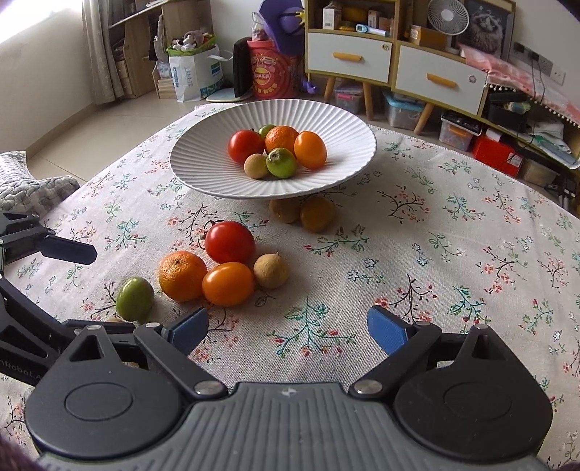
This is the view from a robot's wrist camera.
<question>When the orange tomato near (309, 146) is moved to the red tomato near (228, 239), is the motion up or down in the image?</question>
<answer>down</answer>
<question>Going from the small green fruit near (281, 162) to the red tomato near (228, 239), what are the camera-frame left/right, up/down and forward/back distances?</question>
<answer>35 millimeters left / 70 millimeters down / 50 millimeters back</answer>
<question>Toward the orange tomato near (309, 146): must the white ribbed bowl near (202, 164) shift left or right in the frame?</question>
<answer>right</answer>
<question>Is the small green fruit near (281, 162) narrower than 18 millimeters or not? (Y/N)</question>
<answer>N</answer>
